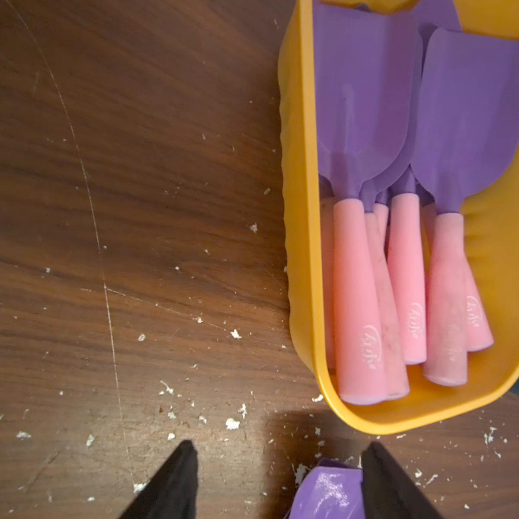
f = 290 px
From the pink handle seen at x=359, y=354, is the yellow box seen at x=506, y=211 down or up in the frame?
A) down B) up
B

To get to the purple shovel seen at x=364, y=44 in this view, which way must the yellow box seen at x=506, y=211 slide, left or right?
A) right B) left
B

The yellow box seen at x=506, y=211 is where the pink handle has to end up. Which way does it move, left or right?
A) left B) right
B

Considering only the image's vertical axis, to reach the purple shovel, which way does the yellow box seen at x=506, y=211 need to move?
A) up B) down
A

